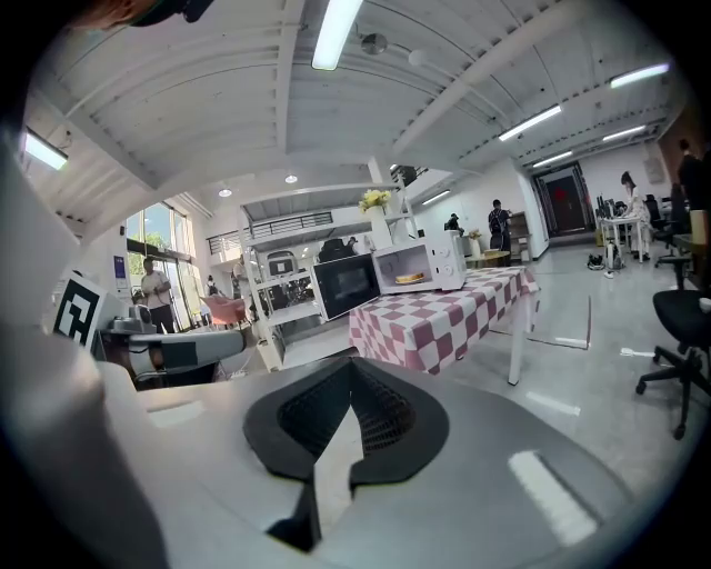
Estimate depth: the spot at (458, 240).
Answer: Somewhere near 0.67 m.
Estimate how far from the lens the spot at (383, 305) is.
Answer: The spot at (383, 305) sits about 0.75 m away.
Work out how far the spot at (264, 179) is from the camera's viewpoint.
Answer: I'd say 3.48 m.
